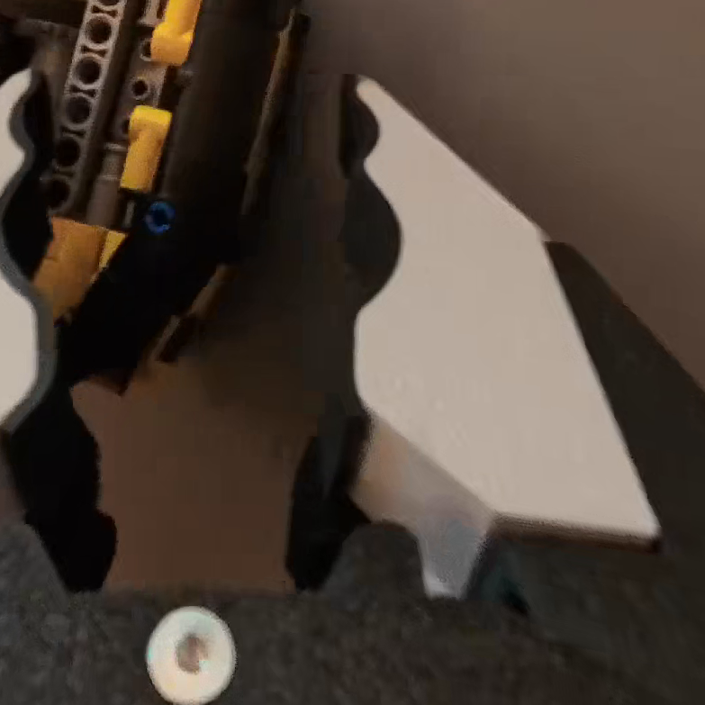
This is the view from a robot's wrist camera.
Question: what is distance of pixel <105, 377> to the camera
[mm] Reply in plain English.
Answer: Pixel <105, 377> sits 139 mm from the camera.

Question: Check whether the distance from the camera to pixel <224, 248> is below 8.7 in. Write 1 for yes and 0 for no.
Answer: 1

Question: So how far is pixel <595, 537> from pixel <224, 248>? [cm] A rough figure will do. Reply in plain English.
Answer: The vector from pixel <595, 537> to pixel <224, 248> has a length of 8 cm.

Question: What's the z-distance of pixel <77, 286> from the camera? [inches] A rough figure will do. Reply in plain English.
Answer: Relative to the camera, pixel <77, 286> sits at a depth of 5 in.

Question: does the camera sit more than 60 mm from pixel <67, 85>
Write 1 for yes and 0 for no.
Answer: 1

